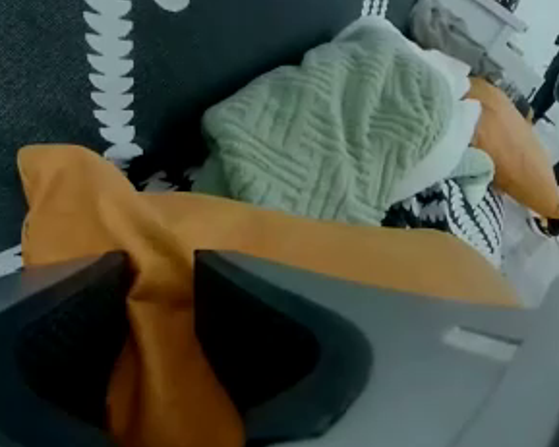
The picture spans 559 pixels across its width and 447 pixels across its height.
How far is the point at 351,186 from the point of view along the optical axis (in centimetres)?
33.6

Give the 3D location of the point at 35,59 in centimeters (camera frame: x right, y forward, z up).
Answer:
(-16.4, 12.9, 10.5)

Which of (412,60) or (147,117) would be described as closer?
(147,117)

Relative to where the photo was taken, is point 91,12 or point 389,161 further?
point 389,161

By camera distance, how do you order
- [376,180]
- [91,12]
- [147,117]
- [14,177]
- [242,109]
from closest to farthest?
[91,12] < [14,177] < [147,117] < [242,109] < [376,180]

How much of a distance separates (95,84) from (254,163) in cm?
16.6

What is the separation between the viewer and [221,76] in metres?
0.30

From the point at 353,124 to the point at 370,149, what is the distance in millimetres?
36

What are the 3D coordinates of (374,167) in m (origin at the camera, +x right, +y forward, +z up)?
(0.111, 0.356, 0.060)

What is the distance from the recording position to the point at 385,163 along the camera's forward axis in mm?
364

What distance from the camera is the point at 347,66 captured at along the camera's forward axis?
0.34m

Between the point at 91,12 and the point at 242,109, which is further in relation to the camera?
the point at 242,109

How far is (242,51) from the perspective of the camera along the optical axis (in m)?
0.30

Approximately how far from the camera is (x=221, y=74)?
11.64 inches

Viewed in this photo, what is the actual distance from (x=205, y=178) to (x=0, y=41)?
0.23 m

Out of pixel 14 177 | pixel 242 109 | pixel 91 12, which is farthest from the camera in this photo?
pixel 242 109

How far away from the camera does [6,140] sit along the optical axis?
14.8 cm

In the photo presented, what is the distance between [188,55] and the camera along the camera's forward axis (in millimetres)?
241

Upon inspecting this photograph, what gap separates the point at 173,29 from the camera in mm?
210

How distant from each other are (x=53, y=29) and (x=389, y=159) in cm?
37.6

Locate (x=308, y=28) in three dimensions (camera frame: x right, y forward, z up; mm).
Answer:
(65, 396, 287)

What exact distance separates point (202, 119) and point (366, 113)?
19.7 cm

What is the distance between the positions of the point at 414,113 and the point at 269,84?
19.6 cm
